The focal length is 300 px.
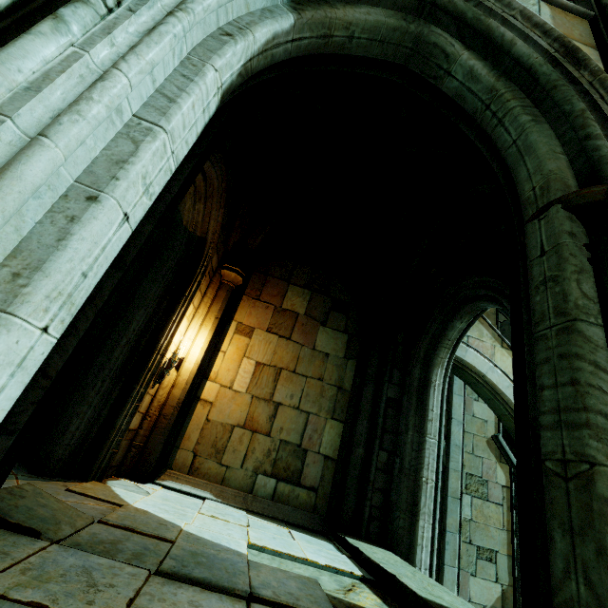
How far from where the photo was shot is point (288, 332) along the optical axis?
7.55 m

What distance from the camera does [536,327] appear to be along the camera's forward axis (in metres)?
1.86

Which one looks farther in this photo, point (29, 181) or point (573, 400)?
point (573, 400)

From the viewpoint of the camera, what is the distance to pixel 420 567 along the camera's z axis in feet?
16.6

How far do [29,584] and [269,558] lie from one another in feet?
8.93

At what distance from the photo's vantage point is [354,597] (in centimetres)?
337

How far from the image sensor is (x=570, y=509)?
1355mm

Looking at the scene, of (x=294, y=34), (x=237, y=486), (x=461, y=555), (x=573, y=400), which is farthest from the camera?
(x=461, y=555)

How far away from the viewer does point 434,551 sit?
5.32m

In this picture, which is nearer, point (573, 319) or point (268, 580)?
point (573, 319)

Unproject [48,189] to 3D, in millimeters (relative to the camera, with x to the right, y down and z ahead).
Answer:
(-1059, -475, 1263)

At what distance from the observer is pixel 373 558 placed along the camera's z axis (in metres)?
4.37

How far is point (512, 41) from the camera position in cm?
243

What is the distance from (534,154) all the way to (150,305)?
17.9 ft

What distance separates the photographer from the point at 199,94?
71.6 inches

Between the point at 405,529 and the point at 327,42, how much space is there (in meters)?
7.05

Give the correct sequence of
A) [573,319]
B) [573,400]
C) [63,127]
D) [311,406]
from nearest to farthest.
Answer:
[63,127], [573,400], [573,319], [311,406]

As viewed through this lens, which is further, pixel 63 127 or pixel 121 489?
pixel 121 489

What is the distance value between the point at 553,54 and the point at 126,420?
22.0 feet

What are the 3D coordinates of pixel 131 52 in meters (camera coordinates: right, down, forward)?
(-0.83, -1.22, 1.47)

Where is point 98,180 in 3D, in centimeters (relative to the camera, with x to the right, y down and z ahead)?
(-94, -57, 140)

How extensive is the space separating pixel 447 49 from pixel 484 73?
0.38 metres

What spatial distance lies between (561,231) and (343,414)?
5941mm
